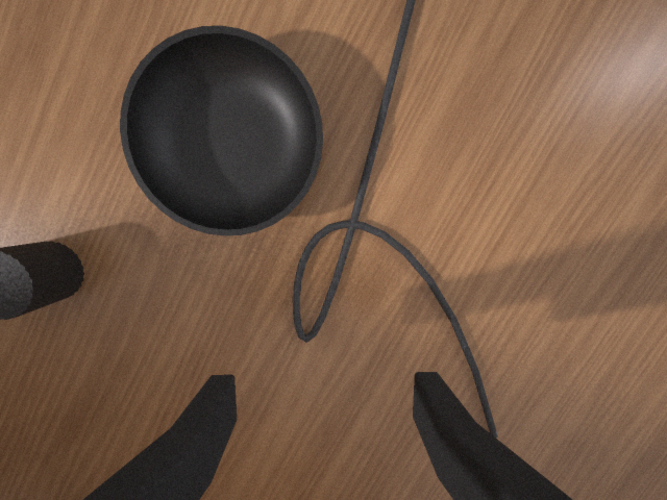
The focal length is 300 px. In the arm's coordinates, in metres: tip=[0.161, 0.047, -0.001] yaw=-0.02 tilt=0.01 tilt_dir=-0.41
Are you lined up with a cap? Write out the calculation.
Cap: at (36, 276)
Going straight down, the gripper lands at: (324, 335)
Gap right in the image ≈ -0.133 m
Gap up in the image ≈ 0.042 m
Image right, in the arm's axes = (cos(yaw), sin(yaw)) = (cos(-0.02), sin(-0.02)) = (1.000, -0.020)
Image up, in the arm's axes = (-sin(yaw), cos(yaw)) = (0.020, 1.000)
Move = gap right · image right + gap up · image up = -0.133 · (1.000, -0.020) + 0.042 · (0.020, 1.000) = (-0.132, 0.045) m
New position = tip + move = (0.161, 0.047) + (-0.132, 0.045) = (0.029, 0.092) m
Distance to move = √((-0.132)² + 0.045²) = 0.139 m
Lined up (within 0.02 m)? 0.139 ≥ 0.02, so no
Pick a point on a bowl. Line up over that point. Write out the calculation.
Bowl: at (221, 130)
Going straight down, the gripper lands at: (324, 335)
Gap right in the image ≈ -0.052 m
Gap up in the image ≈ 0.112 m
Image right, in the arm's axes = (cos(yaw), sin(yaw)) = (cos(-0.02), sin(-0.02)) = (1.000, -0.020)
Image up, in the arm's axes = (-sin(yaw), cos(yaw)) = (0.020, 1.000)
Move = gap right · image right + gap up · image up = -0.052 · (1.000, -0.020) + 0.112 · (0.020, 1.000) = (-0.050, 0.113) m
New position = tip + move = (0.161, 0.047) + (-0.050, 0.113) = (0.111, 0.160) m
Distance to move = √((-0.050)² + 0.113²) = 0.124 m
Lined up before the move (within 0.02 m)? 0.124 ≥ 0.02, so no
